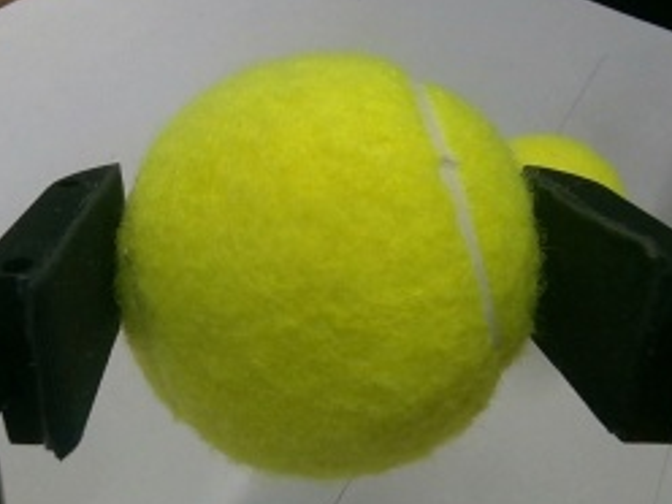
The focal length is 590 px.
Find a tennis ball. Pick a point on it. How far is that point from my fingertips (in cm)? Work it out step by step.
Where the fingertips would meet: pixel (307, 231), depth ≈ 10.8 cm
Tennis ball: pixel (331, 261), depth ≈ 6.0 cm
Forward = object depth − fingertip depth = 6.0 − 10.8 = -4.8 cm
Right of the fingertips ≈ 0.0 cm
Down from the fingertips ≈ 0.5 cm
Straight-line distance = √(forward² + right² + down²) = √((-4.8)² + 0.0² + 0.5²) = 4.8 cm
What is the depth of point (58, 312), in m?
0.07
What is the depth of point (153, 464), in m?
0.20
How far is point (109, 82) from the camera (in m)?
0.31
